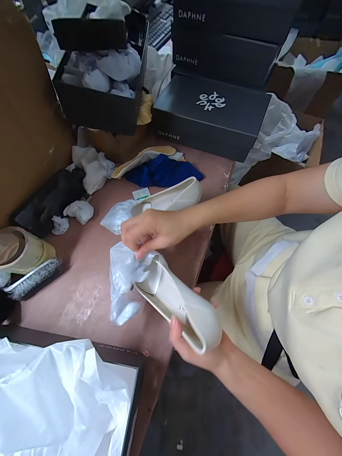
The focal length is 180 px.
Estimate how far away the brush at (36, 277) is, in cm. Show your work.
Edges: (8, 295), (62, 263)
Real size across the view ~ 13.7 cm
Apparent size = sqrt((62 - 8)**2 + (295 - 263)**2) = 63 px
Distance = focal length * real size / apparent size = 180 * 13.7 / 63 = 39.1 cm
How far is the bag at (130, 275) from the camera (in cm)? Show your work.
Edges: (132, 252), (112, 322)
Real size across the view ~ 12.8 cm
Apparent size = sqrt((132 - 112)**2 + (322 - 252)**2) = 73 px
Distance = focal length * real size / apparent size = 180 * 12.8 / 73 = 31.6 cm
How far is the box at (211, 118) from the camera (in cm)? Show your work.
Edges: (156, 100), (259, 131)
Real size across the view ~ 32.9 cm
Apparent size = sqrt((259 - 156)**2 + (131 - 100)**2) = 108 px
Distance = focal length * real size / apparent size = 180 * 32.9 / 108 = 54.8 cm
